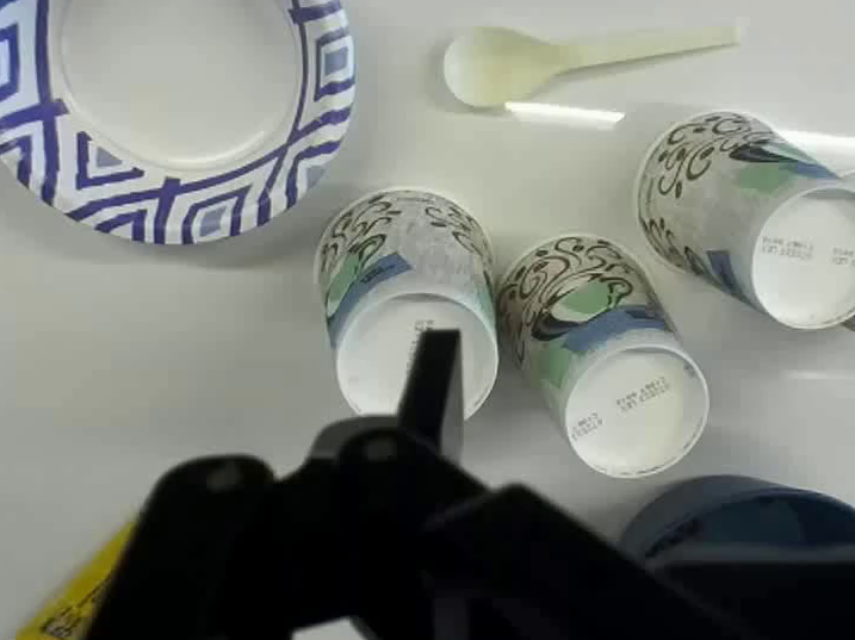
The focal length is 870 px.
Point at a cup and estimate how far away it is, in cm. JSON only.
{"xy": [586, 330], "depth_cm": 35.9}
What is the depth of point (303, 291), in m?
0.426
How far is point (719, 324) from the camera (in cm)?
47.2
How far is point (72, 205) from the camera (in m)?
0.360
